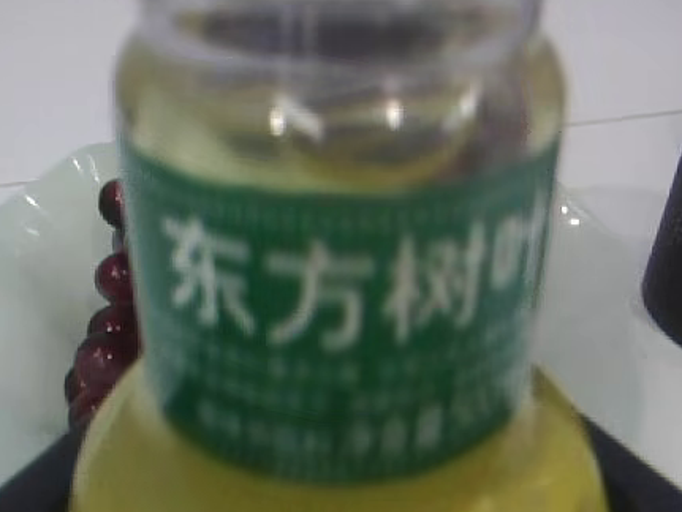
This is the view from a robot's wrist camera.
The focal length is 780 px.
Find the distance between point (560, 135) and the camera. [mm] Maybe 431 millimeters.
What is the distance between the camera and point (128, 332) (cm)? It's roughly 24.6 centimeters from the lens.
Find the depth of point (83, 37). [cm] Depth: 54.8 centimeters.
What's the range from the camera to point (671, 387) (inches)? Roughly 11.2 inches from the viewpoint.
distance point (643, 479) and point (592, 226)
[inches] Roughly 7.3 inches.
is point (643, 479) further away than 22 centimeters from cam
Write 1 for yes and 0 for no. 0
